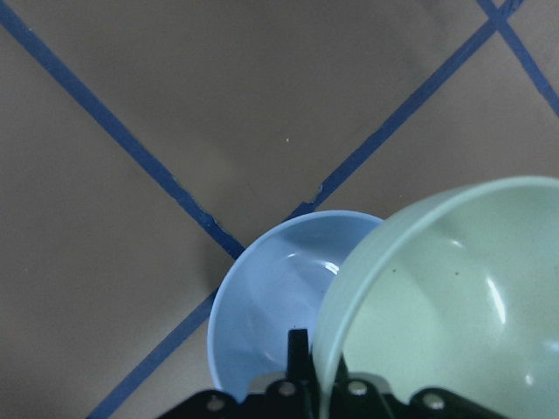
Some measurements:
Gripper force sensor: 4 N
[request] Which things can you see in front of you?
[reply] I can see a pale green bowl or cup, a light blue bowl or cup, black gripper parts, and a grey-brown surface with blue lines.
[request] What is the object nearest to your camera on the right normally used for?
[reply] It is normally used for holding food or drink.
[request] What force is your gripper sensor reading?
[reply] 4 N
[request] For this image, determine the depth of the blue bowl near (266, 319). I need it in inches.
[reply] About 10 inches
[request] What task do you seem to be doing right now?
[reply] I seem to be moving one bowl-like container over or next to another, perhaps to stack them.
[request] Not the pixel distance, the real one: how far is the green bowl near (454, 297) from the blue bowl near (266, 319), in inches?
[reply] About 4 inches
